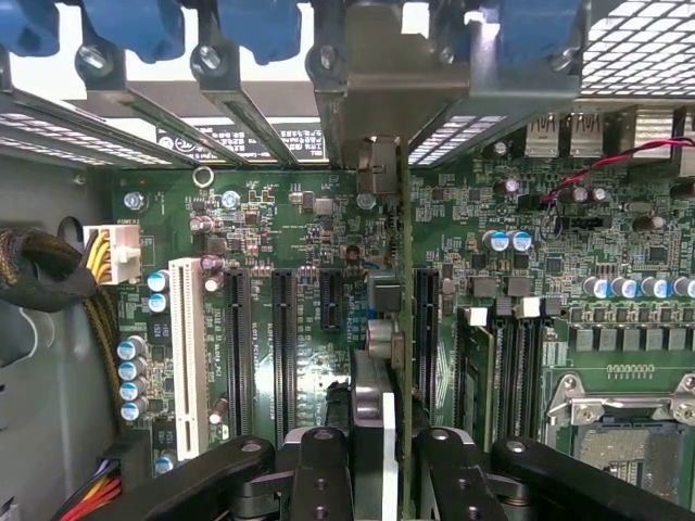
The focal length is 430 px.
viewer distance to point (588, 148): 16.8 centimetres
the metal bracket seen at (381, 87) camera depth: 7.9 centimetres
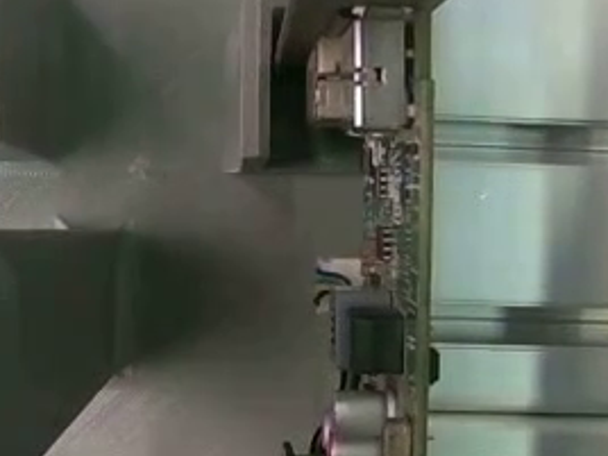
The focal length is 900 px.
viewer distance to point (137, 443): 18.6 centimetres
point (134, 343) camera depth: 18.6 centimetres
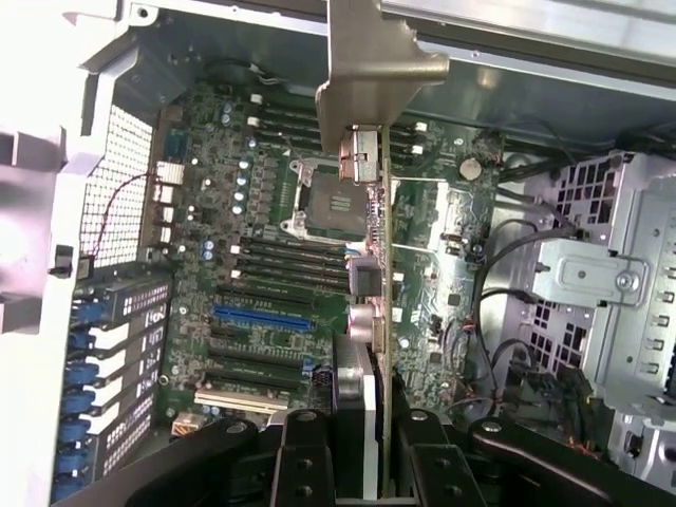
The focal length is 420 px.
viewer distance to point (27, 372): 40.4 centimetres
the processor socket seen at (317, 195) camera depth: 38.1 centimetres
